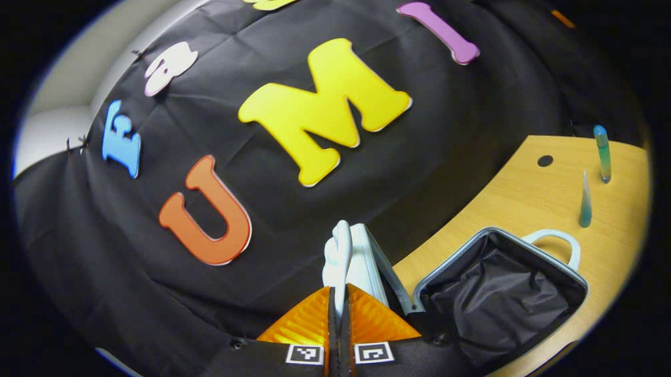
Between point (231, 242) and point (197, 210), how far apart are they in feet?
0.46

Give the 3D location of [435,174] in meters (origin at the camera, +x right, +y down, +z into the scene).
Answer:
(0.250, -0.040, 0.486)

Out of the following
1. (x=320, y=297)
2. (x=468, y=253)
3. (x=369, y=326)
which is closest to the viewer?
(x=369, y=326)

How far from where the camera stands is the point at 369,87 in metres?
0.44

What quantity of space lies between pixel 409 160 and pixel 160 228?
76.8 cm

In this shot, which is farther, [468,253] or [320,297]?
[468,253]

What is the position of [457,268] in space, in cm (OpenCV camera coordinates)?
(23.3, 17.2, 32.9)

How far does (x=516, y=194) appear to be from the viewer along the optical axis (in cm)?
39.6

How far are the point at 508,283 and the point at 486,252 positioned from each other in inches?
3.76

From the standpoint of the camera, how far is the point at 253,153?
473 millimetres

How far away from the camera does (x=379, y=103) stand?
0.45 m

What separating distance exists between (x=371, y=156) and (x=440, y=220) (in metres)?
0.27

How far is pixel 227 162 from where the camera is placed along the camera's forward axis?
47.7 cm

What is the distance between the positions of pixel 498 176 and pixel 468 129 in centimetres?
19.3

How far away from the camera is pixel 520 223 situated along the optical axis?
330 millimetres

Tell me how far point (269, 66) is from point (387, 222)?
1.760ft

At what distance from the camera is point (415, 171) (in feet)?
1.58

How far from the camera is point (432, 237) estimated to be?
519 millimetres

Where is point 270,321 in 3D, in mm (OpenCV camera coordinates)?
(-220, 499, 552)

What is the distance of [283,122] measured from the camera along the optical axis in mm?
456

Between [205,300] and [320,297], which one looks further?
[205,300]

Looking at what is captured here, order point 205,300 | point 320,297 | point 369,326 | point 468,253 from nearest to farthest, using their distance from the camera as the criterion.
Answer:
point 369,326
point 320,297
point 468,253
point 205,300
